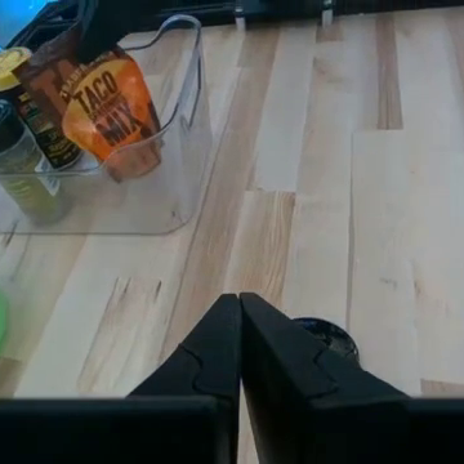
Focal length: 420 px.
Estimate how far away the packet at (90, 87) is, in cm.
28.3
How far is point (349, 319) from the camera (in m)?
0.278
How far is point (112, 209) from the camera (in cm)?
33.6
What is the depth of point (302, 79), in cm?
44.8
